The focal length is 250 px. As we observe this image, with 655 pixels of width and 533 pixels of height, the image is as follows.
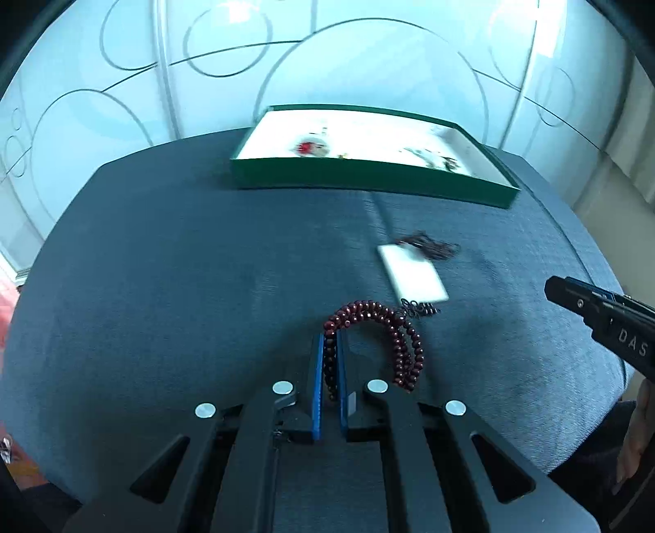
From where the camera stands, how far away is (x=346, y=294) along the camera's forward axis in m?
0.167

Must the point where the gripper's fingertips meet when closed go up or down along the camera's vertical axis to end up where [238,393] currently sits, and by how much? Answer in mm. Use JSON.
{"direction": "down", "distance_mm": 31}

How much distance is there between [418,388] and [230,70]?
49.0 cm

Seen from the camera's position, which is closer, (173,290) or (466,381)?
(466,381)

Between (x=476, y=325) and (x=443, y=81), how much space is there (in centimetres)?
45.2

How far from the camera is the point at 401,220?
8.56 inches

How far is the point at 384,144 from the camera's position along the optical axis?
31.8cm

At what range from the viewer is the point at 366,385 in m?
0.078

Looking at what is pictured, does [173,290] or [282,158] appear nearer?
[173,290]

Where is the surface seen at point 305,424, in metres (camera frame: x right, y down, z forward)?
(-0.008, 0.044, 0.065)

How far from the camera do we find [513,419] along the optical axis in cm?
11.2

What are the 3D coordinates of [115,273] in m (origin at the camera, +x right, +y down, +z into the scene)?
(-0.196, -0.002, 0.166)

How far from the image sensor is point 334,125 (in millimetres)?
351

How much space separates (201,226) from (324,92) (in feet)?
1.078

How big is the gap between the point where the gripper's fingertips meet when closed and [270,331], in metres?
0.041

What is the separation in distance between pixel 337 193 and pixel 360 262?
0.088 meters

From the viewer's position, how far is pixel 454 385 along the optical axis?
0.427 feet

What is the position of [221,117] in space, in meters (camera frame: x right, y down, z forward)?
(-0.198, -0.286, 0.357)

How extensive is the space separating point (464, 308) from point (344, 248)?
0.335 ft

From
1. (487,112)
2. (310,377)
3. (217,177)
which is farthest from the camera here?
(487,112)

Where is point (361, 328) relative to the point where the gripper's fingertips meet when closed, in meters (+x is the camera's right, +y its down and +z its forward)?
(0.019, -0.002, 0.021)

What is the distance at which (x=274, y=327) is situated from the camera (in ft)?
0.491

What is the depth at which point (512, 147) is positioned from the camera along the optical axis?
0.449m

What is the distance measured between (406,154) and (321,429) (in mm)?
328

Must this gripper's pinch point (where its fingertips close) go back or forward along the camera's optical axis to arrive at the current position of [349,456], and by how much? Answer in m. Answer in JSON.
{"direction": "back", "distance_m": 0.025}

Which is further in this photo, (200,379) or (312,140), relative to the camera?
(312,140)

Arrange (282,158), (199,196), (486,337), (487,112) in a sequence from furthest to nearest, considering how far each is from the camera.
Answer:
(487,112)
(199,196)
(282,158)
(486,337)
